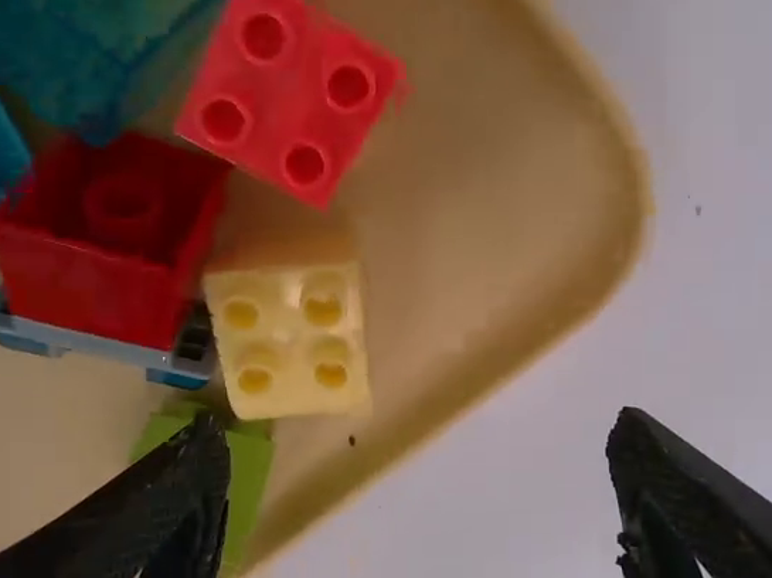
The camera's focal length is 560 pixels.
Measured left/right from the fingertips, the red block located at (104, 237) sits 5.7cm to the left.
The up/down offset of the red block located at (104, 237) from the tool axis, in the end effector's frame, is 2.9cm up.
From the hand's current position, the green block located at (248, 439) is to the left.
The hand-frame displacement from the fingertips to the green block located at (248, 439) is 4.1cm to the left, 3.4cm down and 3.4cm forward.
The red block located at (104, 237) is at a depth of 10.2cm.
